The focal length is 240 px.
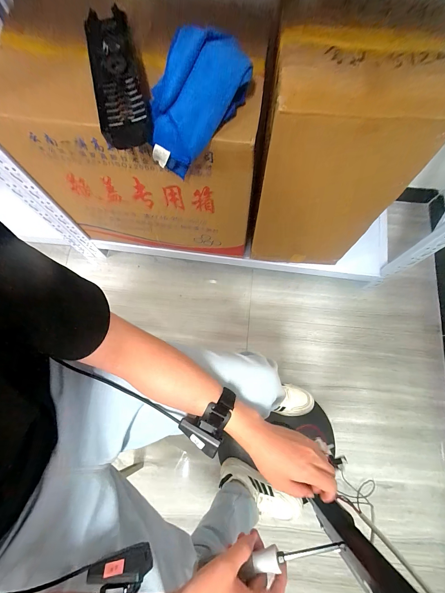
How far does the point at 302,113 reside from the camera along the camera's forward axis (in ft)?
1.48

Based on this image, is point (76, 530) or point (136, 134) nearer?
point (76, 530)

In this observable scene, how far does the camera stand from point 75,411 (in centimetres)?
35.6

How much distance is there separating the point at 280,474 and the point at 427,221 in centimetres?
128.1

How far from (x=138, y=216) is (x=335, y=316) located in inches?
32.71

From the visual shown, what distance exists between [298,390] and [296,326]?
27.5cm

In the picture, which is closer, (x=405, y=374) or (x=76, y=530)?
(x=76, y=530)

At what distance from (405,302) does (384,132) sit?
2.701 feet

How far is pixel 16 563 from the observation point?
29.0 centimetres

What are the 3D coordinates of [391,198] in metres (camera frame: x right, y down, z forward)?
(0.393, -0.220, 0.590)

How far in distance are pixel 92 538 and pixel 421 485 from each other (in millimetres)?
1104

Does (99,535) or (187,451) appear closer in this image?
(99,535)

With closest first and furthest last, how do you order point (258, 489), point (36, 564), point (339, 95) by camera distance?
1. point (36, 564)
2. point (339, 95)
3. point (258, 489)

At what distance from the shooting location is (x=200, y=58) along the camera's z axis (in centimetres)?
47.4

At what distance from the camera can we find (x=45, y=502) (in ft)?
1.03

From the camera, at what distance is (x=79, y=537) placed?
1.035 ft

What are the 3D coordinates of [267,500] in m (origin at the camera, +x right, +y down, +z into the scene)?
(0.133, 0.613, 0.652)

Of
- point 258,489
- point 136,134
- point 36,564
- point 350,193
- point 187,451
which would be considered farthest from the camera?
point 187,451

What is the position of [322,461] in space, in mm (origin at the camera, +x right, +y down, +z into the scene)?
(136, 228, 303)

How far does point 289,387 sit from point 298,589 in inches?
27.25

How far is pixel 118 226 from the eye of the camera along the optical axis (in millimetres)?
861

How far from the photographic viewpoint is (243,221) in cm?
72.4

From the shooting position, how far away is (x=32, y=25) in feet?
2.49
